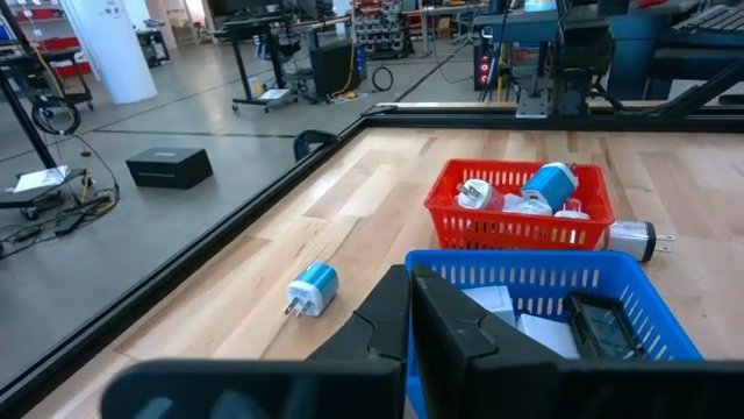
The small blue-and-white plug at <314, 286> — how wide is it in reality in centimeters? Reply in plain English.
Something like 4.3cm.

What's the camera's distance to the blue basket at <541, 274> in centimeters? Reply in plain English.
About 26.6cm from the camera.

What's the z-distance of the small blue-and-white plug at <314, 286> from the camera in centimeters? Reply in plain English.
It's about 30.4cm away.

